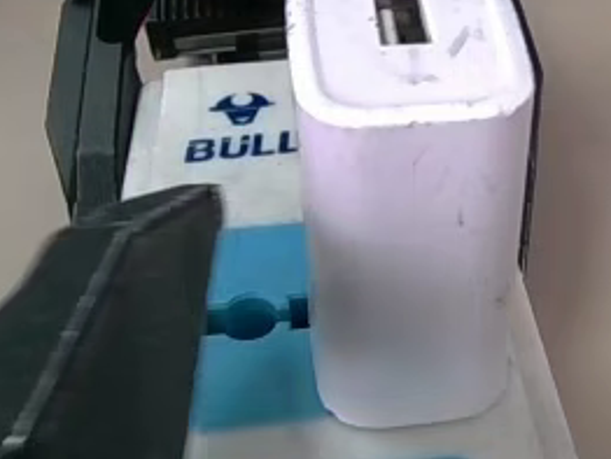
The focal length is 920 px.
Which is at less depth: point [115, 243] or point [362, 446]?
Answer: point [115, 243]
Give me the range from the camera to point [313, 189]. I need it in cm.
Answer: 10
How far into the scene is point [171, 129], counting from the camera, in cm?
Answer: 16
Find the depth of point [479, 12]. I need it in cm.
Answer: 10
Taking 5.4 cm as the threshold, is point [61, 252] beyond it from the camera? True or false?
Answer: true
